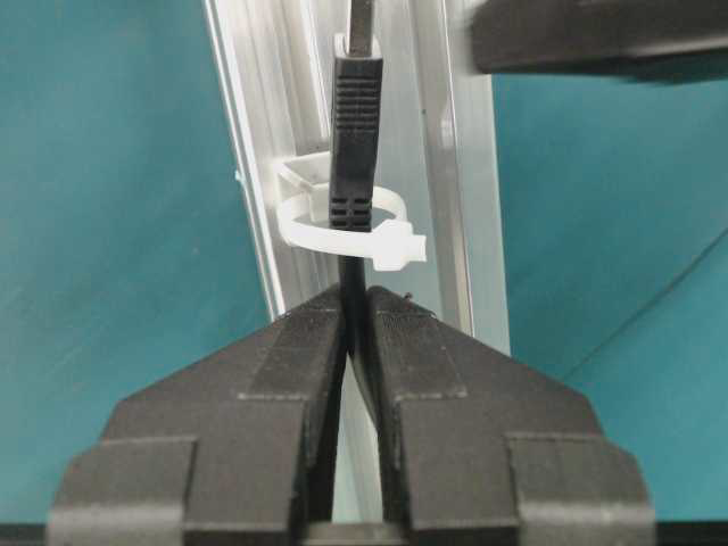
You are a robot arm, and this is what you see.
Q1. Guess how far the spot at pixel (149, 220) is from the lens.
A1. 189 mm

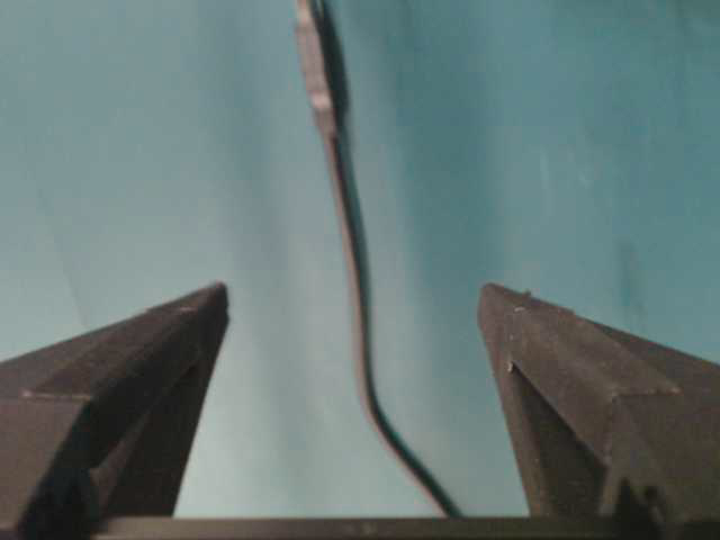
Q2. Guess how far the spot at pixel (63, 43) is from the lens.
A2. 248 mm

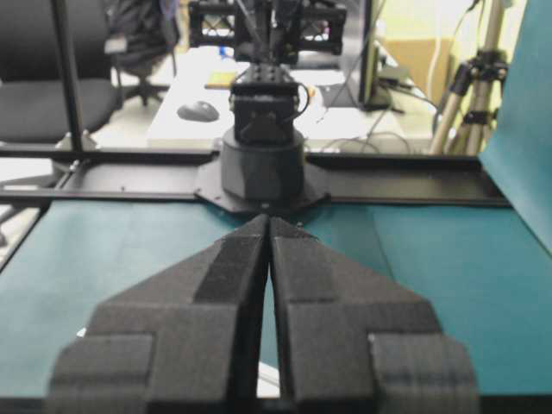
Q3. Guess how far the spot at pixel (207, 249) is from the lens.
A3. 122 mm

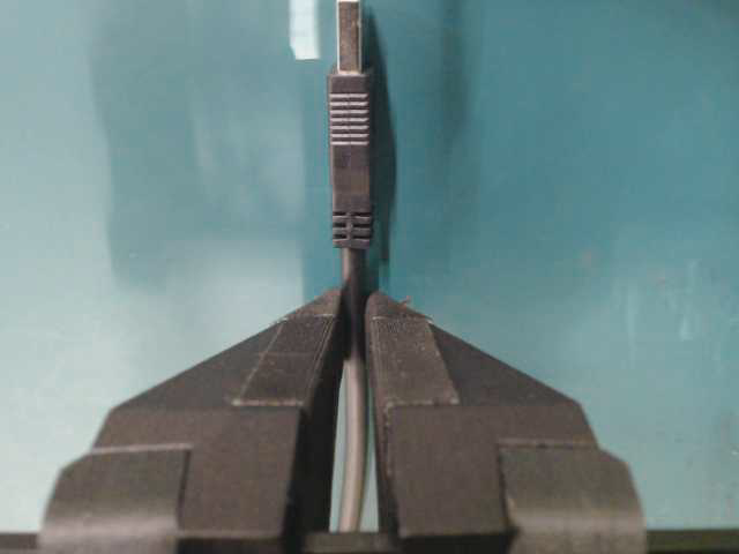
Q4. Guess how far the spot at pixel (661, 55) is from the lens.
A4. 149 mm

